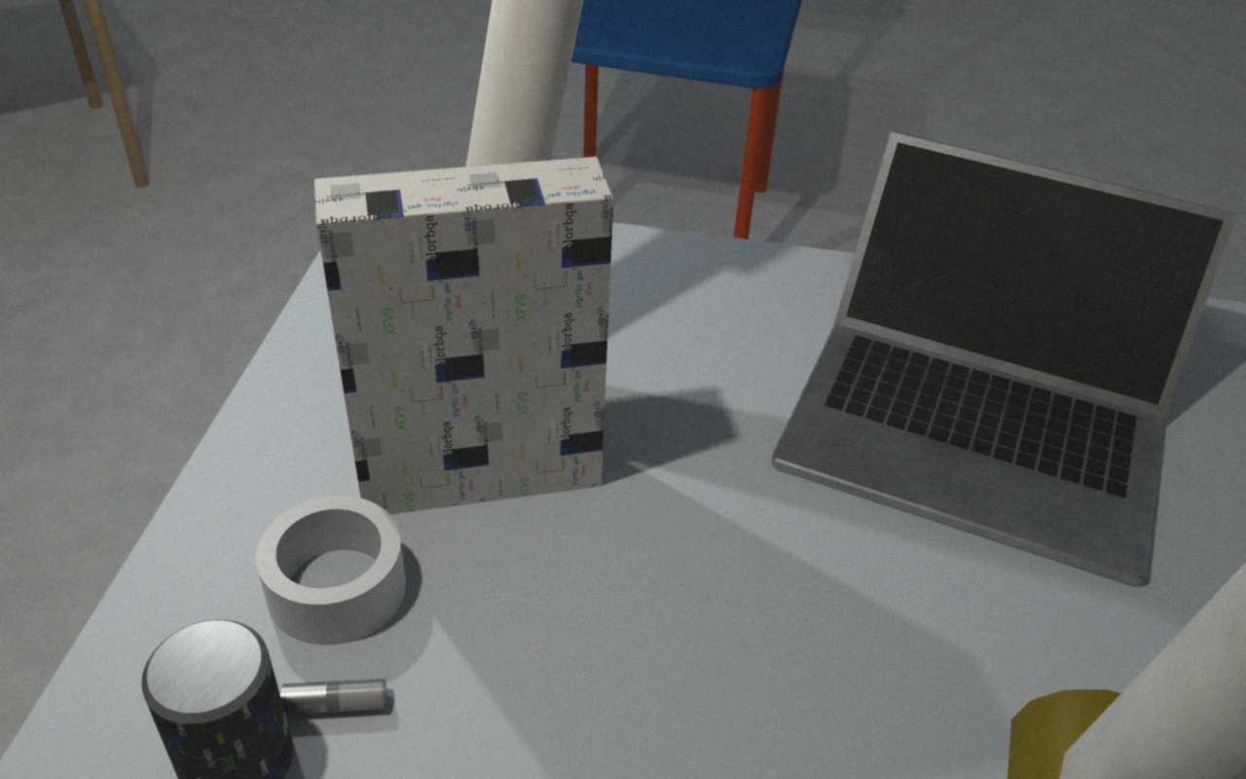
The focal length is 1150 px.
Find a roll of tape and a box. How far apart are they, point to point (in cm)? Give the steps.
Roll of tape: at (319, 537), depth: about 88.9 cm
Box: at (470, 327), depth: about 82.5 cm
Difference across the image: about 20.2 cm
Depth difference = 88.9 - 82.5 = 6.4 cm
Distance = sqrt(difference across the image^2 + depth difference^2) = sqrt(20.2^2 + 6.4^2) = 21.2 cm
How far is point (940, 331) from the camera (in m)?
1.10
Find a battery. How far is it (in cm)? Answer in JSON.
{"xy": [334, 696], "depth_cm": 78.5}
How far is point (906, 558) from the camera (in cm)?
92.4
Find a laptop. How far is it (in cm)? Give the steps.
Position in the image: (1009, 352)
Edges: (837, 311), (1172, 395)
Size in pixels = sqrt((1172 - 837)^2 + (395 - 311)^2) = 345 px
Real size: about 31.1 cm
Distance from the camera = focal length * real size / size in pixels = 1150 * 31.1 / 345 = 103.7 cm
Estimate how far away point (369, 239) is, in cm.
75.8
